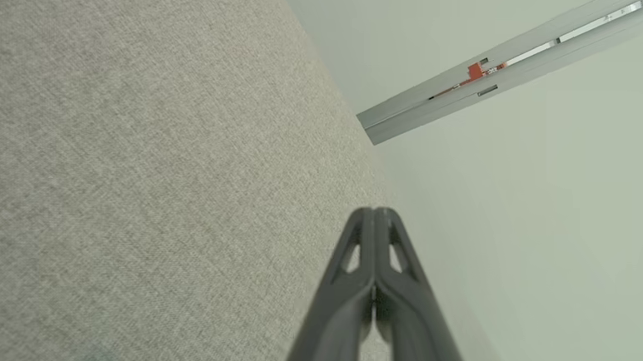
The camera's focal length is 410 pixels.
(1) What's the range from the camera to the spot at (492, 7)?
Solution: 621 mm
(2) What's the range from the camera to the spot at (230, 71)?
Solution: 267 mm
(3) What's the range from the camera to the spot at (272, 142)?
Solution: 275 mm
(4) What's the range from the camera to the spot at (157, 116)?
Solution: 207 mm
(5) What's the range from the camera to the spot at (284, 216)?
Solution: 256 mm
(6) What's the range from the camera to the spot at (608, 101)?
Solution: 639 mm
